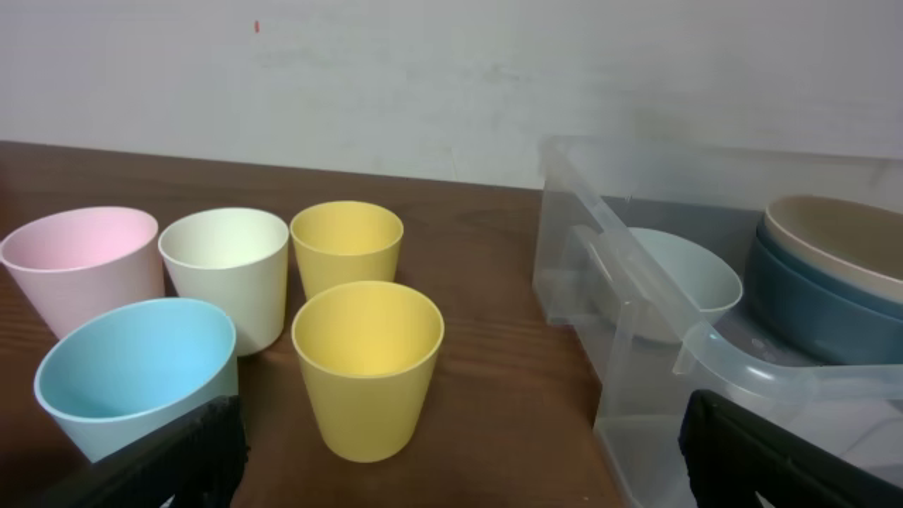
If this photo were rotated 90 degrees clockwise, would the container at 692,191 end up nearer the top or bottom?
bottom
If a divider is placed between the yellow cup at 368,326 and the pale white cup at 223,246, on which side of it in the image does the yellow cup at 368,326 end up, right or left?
right
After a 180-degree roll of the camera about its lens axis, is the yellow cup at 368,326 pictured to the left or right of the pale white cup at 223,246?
left
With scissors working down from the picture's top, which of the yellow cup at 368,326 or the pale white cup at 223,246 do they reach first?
the pale white cup
